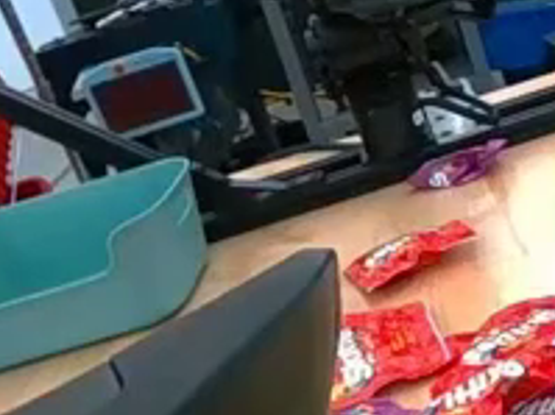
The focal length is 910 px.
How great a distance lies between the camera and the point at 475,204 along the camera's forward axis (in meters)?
0.651

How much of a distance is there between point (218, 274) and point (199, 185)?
0.093 metres

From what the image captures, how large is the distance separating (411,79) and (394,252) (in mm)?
211

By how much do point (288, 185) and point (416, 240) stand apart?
0.196 metres

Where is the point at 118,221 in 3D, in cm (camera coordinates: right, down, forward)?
(-11.9, 0.9, 77.0)

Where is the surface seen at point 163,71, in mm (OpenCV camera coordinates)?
(-281, -353, 2440)

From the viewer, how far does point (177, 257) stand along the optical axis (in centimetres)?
68.6

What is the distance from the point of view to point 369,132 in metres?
0.759

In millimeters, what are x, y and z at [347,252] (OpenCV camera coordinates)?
(51, 32, 661)

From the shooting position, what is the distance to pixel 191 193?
733mm

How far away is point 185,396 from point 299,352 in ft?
0.074

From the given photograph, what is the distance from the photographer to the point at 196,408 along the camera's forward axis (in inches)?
2.89

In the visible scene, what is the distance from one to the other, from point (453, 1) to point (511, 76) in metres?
2.312

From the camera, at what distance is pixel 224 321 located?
8.7cm

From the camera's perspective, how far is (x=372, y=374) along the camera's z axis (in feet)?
1.563

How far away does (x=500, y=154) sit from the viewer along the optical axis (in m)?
0.732

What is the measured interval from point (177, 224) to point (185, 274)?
37mm

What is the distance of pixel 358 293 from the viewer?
0.590 meters
